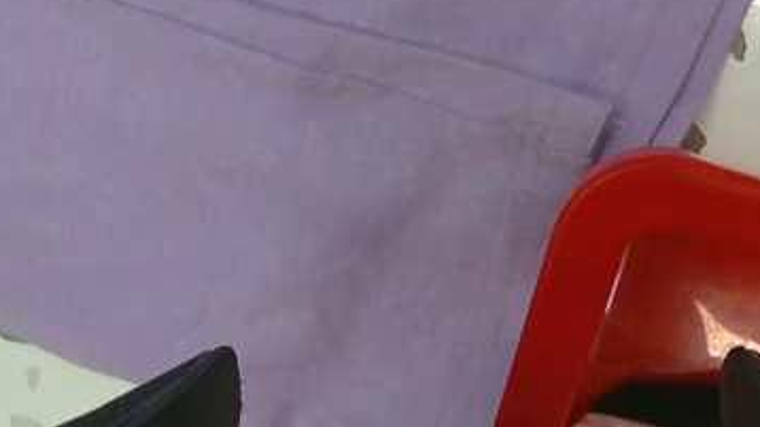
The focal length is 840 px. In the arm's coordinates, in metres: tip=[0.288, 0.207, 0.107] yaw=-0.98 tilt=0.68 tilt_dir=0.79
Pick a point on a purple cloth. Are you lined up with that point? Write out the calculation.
Purple cloth: pixel (245, 45)
Going straight down, the gripper lands at: (531, 265)
Error right in the image ≈ -0.082 m
Error up in the image ≈ 0.060 m
Image right, in the arm's axes = (cos(yaw), sin(yaw)) = (cos(-0.98), sin(-0.98)) = (0.557, -0.830)
Image up, in the arm's axes = (-sin(yaw), cos(yaw)) = (0.830, 0.557)
Move = error right · image right + error up · image up = -0.082 · (0.557, -0.830) + 0.060 · (0.830, 0.557) = (0.004, 0.101) m
New position = tip + move = (0.288, 0.207) + (0.004, 0.101) = (0.292, 0.308) m
Length of the move = √(0.004² + 0.101²) = 0.101 m
Lined up (within 0.02 m)? 0.101 ≥ 0.02, so no
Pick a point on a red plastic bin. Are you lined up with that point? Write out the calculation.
Red plastic bin: pixel (684, 258)
Going straight down, the gripper lands at: (531, 265)
Error right in the image ≈ 0.042 m
Error up in the image ≈ 0.003 m
Image right, in the arm's axes = (cos(yaw), sin(yaw)) = (cos(-0.98), sin(-0.98)) = (0.557, -0.830)
Image up, in the arm's axes = (-sin(yaw), cos(yaw)) = (0.830, 0.557)
Move = error right · image right + error up · image up = 0.042 · (0.557, -0.830) + 0.003 · (0.830, 0.557) = (0.026, -0.033) m
New position = tip + move = (0.288, 0.207) + (0.026, -0.033) = (0.314, 0.174) m
Length of the move = √(0.026² + (-0.033)²) = 0.042 m
Lined up (within 0.02 m)? 0.042 ≥ 0.02, so no
